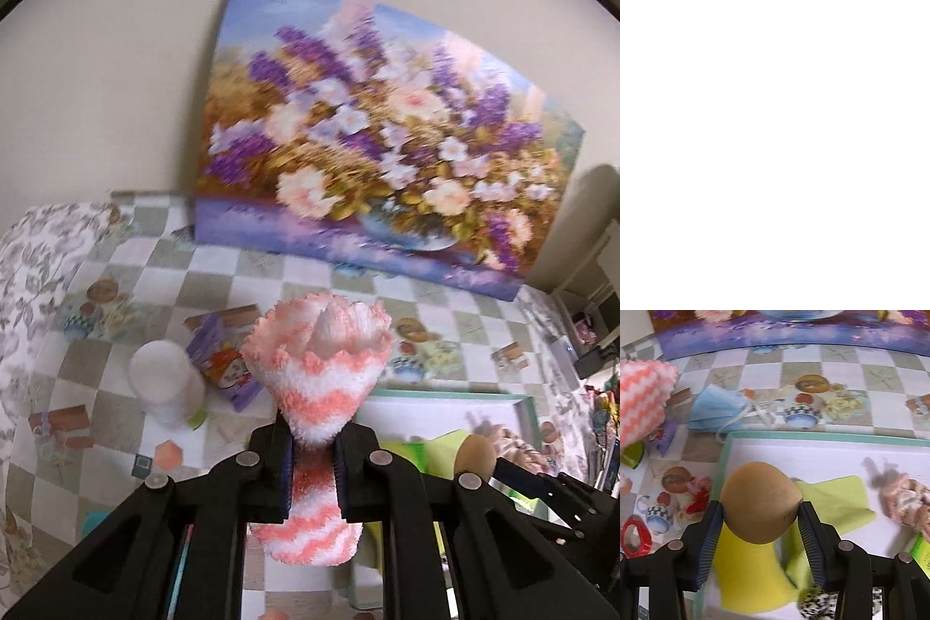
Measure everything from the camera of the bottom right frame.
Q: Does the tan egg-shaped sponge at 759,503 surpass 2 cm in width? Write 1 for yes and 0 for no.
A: 1
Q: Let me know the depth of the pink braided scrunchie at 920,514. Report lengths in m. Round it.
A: 0.15 m
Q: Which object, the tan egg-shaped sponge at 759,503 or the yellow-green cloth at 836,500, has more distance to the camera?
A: The yellow-green cloth
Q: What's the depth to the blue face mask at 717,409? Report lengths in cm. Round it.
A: 28 cm
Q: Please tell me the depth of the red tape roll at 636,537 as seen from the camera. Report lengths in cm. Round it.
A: 25 cm
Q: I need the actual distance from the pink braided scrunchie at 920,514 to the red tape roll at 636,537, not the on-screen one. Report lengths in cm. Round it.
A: 36 cm
